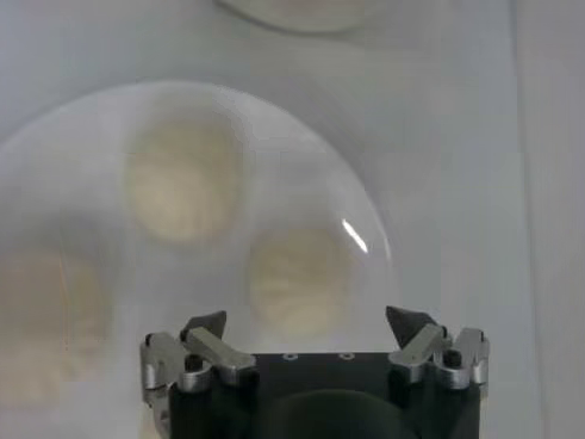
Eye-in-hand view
Query: distance from camera to pixel <134, 122>? Give it in inches.
Result: 10.1
Query: Estimate the camera's range to pixel <501, 29>. Give it in inches.
Result: 18.1
Query: Please give distance of pixel <577, 123> from pixel <25, 177>. Give it in inches.
Result: 23.3
Query: If you measured from the camera, would pixel <176, 282> or pixel <424, 228> be closer?
Result: pixel <176, 282>
Query: Depth to pixel <577, 123>, please. Give it in inches.
Result: 19.6
Query: What's the straight distance from pixel <424, 228> over to pixel <134, 122>? Give it in inches.
Result: 10.6
